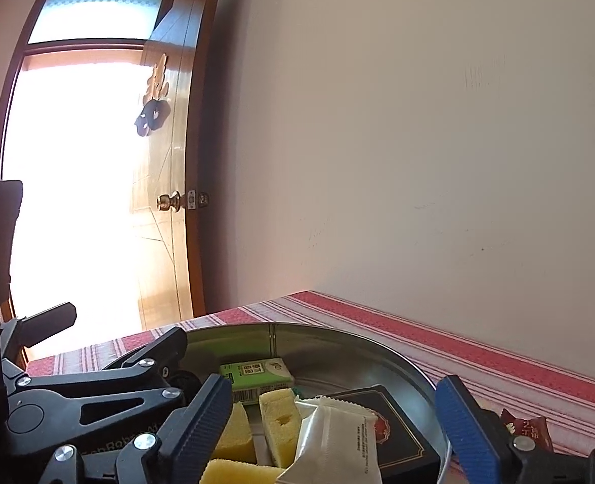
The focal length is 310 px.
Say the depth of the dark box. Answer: 0.151 metres
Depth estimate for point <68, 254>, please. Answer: 1.220 metres
